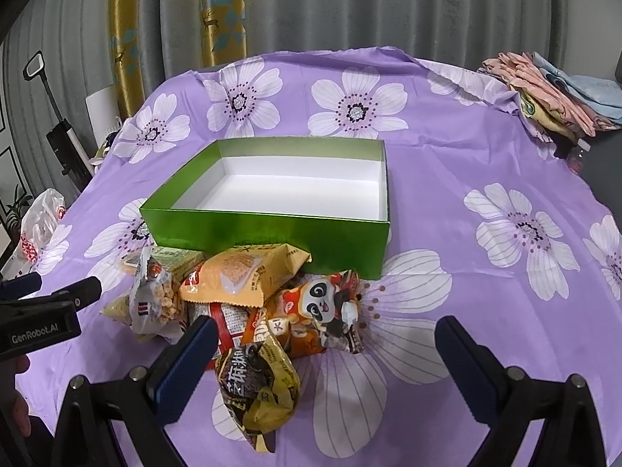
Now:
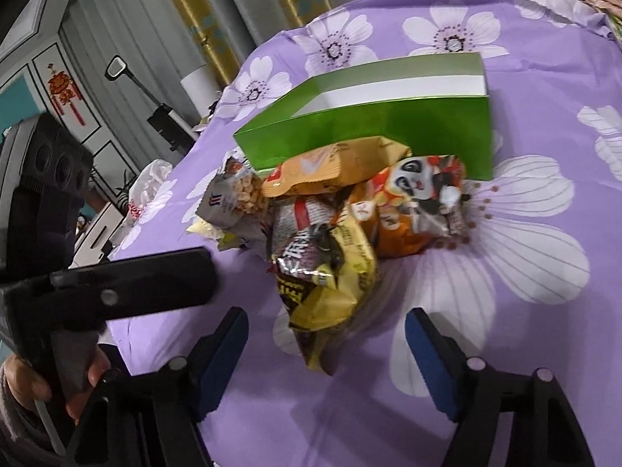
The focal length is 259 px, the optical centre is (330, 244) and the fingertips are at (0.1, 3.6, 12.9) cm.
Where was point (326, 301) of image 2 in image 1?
[267, 410]
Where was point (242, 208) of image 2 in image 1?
[166, 315]
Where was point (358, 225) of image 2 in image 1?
[277, 342]
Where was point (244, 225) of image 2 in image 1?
[167, 328]
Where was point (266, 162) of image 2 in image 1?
[169, 241]
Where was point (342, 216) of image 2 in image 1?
[259, 327]
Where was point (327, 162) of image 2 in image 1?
[249, 288]
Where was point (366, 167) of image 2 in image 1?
[278, 283]
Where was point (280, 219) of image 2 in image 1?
[195, 315]
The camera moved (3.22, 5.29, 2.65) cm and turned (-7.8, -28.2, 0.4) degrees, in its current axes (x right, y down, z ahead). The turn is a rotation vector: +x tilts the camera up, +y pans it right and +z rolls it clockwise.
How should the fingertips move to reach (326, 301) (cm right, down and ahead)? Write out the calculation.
Same point in image 1: (267, 410)
Lens distortion: too large to triangulate
Estimated depth ~ 10.9 cm
Right of the camera = (x - centre x) * depth / focal length = (326 - 330) * 10.9 / 259 = -0.2 cm
Down from the camera = (y - centre y) * depth / focal length = (301 - 244) * 10.9 / 259 = 2.4 cm
Offset = (right, down, depth) - fingertips = (-0.2, 2.4, 10.9) - (0.1, 3.6, 12.9) = (-0.3, -1.2, -2.0) cm
Between the fingers? maybe
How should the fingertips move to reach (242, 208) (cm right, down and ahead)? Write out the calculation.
Same point in image 1: (166, 315)
Lens distortion: too large to triangulate
Estimated depth ~ 17.4 cm
Right of the camera ~ -6.2 cm
Down from the camera ~ -2.5 cm
Offset = (right, down, depth) - fingertips = (-6.2, -2.5, 17.4) - (0.1, 3.6, 12.9) = (-6.3, -6.1, 4.5) cm
Between the fingers? no
